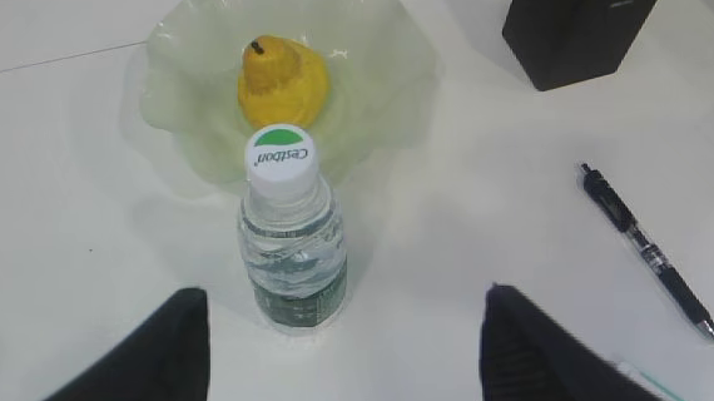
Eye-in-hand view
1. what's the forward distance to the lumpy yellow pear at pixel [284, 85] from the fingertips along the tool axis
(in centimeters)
32.6 centimeters.
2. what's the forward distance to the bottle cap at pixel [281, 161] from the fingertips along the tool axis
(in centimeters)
14.5 centimeters.
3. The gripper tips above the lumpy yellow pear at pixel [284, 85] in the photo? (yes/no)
No.
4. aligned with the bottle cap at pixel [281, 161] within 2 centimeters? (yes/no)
No.
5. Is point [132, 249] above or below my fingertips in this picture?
Above.
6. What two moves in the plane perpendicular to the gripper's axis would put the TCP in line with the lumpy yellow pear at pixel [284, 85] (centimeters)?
3.9 centimeters to the left / 2.9 centimeters down.
